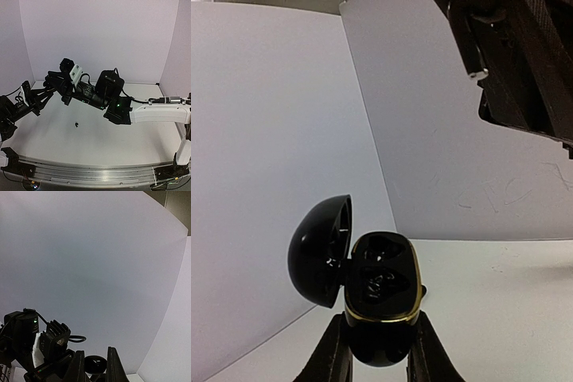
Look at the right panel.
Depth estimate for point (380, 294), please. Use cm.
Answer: 7.5 centimetres or so.
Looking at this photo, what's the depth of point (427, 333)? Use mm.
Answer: Depth: 72 millimetres.
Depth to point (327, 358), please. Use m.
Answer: The camera is 0.061 metres from point (327, 358).
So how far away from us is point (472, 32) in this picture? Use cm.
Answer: 7.6 centimetres.
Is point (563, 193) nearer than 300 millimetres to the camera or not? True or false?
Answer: False
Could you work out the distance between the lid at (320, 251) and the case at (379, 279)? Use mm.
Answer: They're about 19 millimetres apart.
